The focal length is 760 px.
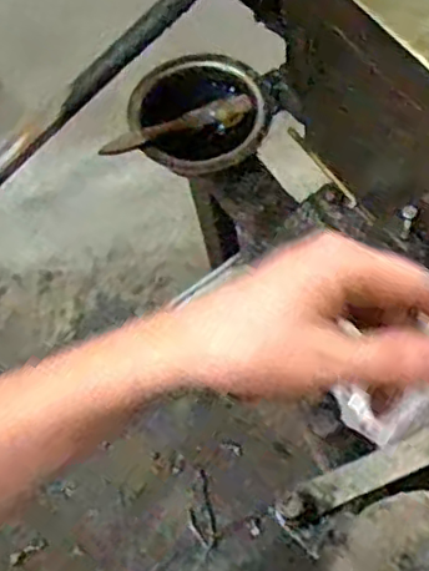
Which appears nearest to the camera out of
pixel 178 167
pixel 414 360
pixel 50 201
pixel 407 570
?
pixel 414 360

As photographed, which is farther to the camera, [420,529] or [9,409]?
[420,529]

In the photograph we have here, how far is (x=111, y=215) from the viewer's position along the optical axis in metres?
1.624

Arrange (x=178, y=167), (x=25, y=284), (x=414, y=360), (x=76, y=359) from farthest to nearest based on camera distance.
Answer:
(x=25, y=284), (x=178, y=167), (x=76, y=359), (x=414, y=360)

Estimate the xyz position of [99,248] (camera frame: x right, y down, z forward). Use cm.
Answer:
(-24.1, -8.0, 160.8)

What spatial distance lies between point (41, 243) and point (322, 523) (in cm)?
129.1

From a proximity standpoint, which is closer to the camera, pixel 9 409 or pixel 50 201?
pixel 9 409

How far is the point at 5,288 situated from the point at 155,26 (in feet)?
3.374

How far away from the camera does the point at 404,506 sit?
1.405 ft

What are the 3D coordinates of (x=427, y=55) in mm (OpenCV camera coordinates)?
(116, -125, 395)

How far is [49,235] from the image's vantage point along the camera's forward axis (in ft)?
5.377

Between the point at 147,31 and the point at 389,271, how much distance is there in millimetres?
319

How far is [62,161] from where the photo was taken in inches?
64.07

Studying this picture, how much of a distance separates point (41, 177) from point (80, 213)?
0.367 feet

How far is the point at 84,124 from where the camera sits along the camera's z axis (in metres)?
1.583

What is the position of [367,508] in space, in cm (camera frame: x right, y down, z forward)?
(8.4, 12.0, 43.3)

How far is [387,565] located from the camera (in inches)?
16.58

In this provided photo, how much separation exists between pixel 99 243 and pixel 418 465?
1.254 m

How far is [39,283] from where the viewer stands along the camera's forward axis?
149.9 cm

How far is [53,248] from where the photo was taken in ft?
5.375

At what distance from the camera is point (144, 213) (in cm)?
160.7

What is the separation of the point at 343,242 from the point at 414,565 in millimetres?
205
